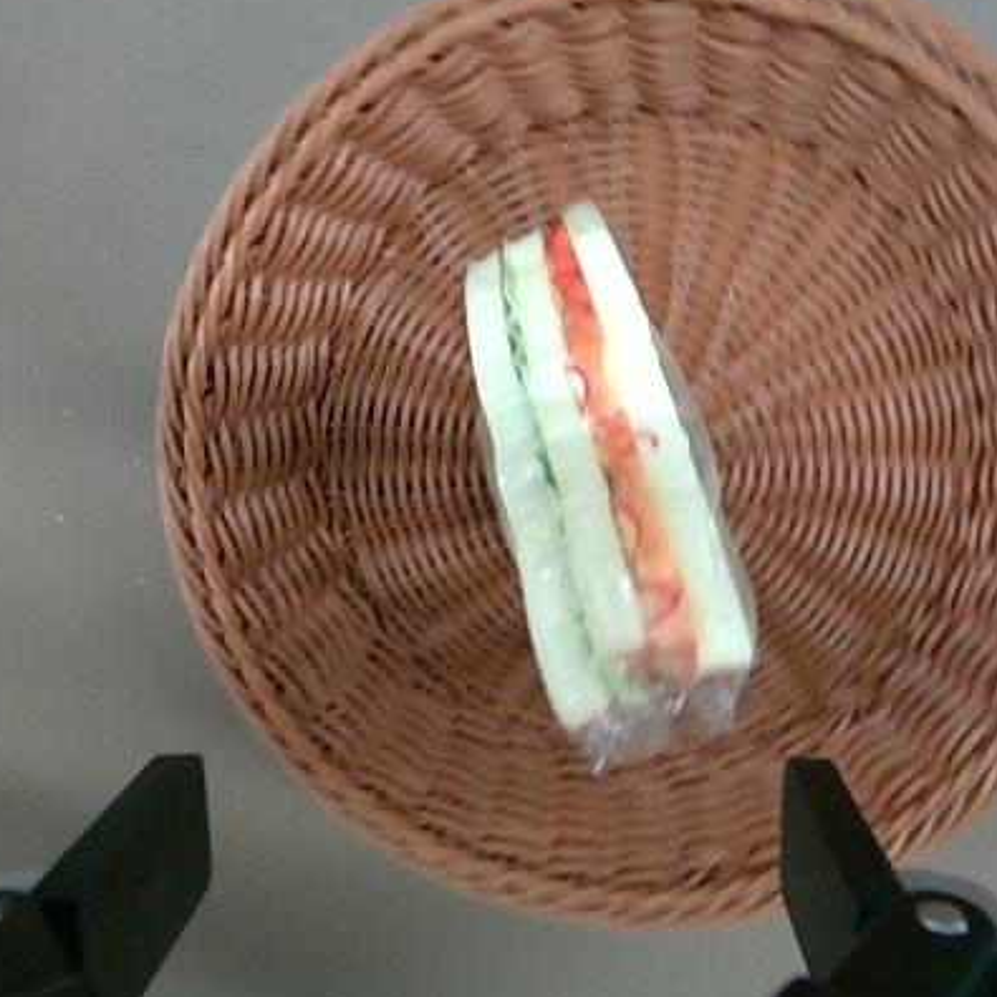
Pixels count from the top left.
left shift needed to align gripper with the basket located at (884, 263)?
No
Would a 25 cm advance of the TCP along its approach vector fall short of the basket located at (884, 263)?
No
